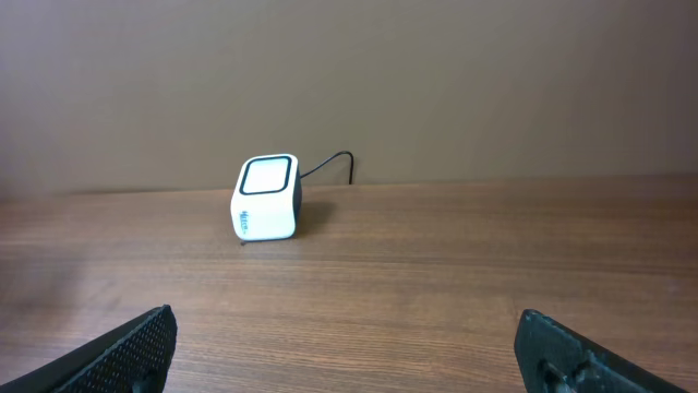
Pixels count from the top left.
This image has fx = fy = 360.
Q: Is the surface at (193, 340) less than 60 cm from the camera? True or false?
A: true
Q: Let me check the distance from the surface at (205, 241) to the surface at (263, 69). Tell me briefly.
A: Measured point to point, the surface at (205, 241) and the surface at (263, 69) are 29.0 cm apart.
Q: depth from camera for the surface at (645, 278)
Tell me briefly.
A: From the viewpoint of this photo, the surface at (645, 278) is 35.0 cm away.
